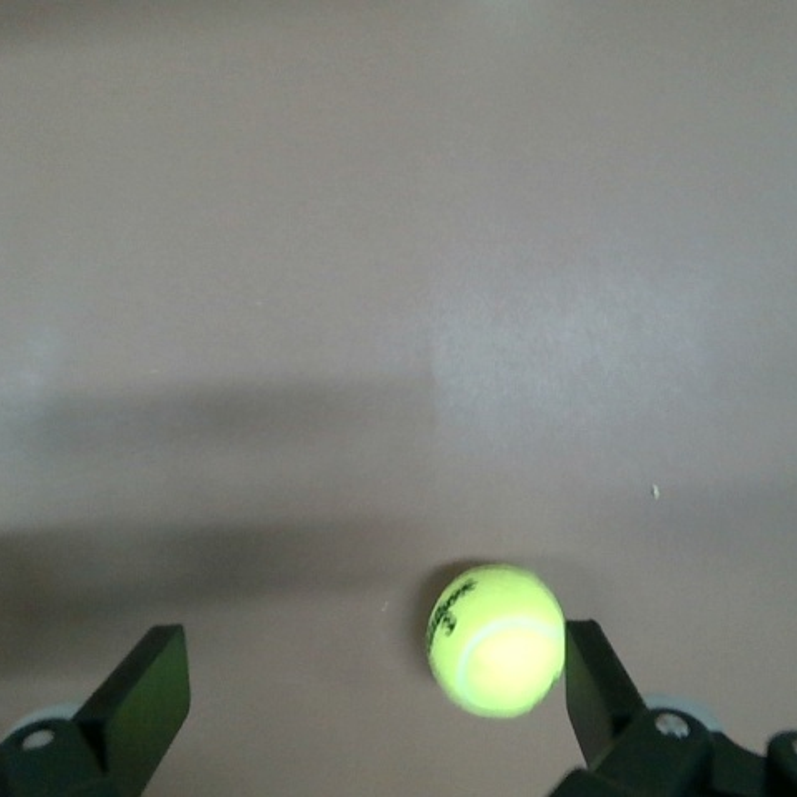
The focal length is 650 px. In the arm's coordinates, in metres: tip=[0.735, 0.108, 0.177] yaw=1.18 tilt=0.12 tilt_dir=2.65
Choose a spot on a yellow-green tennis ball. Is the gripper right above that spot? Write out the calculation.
Yellow-green tennis ball: pixel (498, 623)
Where the gripper would land: (392, 514)
Gap right in the image ~ 0.049 m
Gap up in the image ~ -0.041 m
Image right, in the arm's axes = (cos(yaw), sin(yaw)) = (cos(1.18), sin(1.18)) = (0.381, 0.925)
Image up, in the arm's axes = (-sin(yaw), cos(yaw)) = (-0.925, 0.381)
Move = gap right * image right + gap up * image up = 0.049 * (0.381, 0.925) + (-0.041) * (-0.925, 0.381) = (0.057, 0.030) m
New position = tip + move = (0.735, 0.108) + (0.057, 0.030) = (0.792, 0.138) m
Length of the move = sqrt(0.057**2 + 0.030**2) = 0.064 m
Lined up (within 0.02 m)? 0.064 >= 0.02, so no
